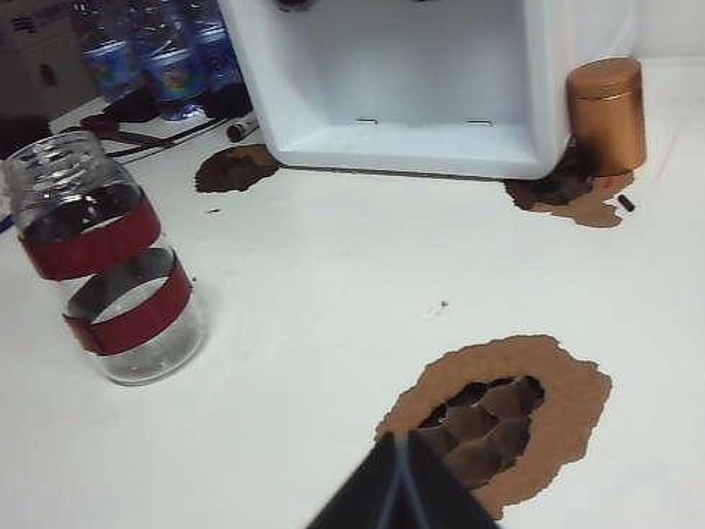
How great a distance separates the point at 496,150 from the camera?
461mm

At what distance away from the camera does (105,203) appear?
31.9cm

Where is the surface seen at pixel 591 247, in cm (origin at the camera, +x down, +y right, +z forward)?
(-1.0, 13.9, 37.5)

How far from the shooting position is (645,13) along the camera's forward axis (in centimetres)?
57.4

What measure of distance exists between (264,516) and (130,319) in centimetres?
12.4

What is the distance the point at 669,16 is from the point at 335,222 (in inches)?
14.03

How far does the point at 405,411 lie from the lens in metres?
0.30

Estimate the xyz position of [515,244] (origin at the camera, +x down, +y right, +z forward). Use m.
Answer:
(-0.012, 0.099, 0.395)

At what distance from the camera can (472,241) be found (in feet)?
1.34

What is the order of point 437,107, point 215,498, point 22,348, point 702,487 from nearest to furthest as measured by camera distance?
point 702,487, point 215,498, point 22,348, point 437,107

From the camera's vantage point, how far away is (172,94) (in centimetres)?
72.9

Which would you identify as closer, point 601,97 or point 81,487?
point 81,487

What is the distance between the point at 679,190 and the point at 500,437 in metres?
0.22

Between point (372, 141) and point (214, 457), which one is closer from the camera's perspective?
point (214, 457)

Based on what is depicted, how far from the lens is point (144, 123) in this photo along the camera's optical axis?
2.488 feet

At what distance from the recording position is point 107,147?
0.71 meters

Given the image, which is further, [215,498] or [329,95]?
[329,95]

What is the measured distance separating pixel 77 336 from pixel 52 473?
0.07 metres

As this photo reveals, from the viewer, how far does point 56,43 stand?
1.79 m

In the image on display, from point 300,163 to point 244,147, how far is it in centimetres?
9.6

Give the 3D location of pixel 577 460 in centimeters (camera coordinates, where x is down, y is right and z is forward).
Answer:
(8.0, 9.1, 26.1)

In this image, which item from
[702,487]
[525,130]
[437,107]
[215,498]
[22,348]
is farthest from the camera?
[437,107]

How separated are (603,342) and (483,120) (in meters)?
0.23
